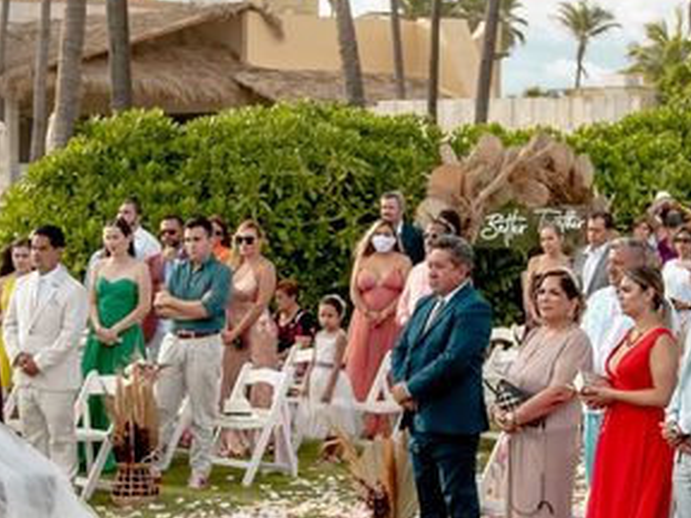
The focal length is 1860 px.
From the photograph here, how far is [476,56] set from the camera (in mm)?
54711

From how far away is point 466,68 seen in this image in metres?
53.7

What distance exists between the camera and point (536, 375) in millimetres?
8980

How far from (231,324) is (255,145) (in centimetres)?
377

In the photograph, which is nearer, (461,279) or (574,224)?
(461,279)

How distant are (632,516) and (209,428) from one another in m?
5.17

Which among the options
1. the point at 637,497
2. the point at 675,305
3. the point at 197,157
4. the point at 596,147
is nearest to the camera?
the point at 637,497

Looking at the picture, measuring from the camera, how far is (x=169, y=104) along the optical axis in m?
39.1

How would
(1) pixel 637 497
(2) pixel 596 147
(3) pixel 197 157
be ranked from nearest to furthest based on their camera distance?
(1) pixel 637 497 < (3) pixel 197 157 < (2) pixel 596 147

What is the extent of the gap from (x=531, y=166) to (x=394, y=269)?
15.8ft

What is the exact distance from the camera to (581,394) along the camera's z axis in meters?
8.41

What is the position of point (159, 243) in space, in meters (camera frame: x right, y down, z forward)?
(-1.61, -0.14, 16.12)

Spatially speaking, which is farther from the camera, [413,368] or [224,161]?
[224,161]

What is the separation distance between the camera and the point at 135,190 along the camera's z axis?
17.2 meters

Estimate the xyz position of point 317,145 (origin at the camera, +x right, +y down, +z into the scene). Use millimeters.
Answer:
(-266, -1102, 17977)

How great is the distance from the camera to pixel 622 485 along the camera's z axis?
836 cm

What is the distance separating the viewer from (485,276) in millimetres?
18719

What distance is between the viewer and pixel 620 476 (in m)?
8.36

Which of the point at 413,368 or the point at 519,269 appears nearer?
the point at 413,368

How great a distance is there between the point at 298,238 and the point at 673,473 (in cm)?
967

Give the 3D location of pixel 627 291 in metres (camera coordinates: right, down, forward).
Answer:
(1.27, 0.15, 8.37)

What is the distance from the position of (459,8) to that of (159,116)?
207 ft

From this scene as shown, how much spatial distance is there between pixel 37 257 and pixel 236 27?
32802 millimetres
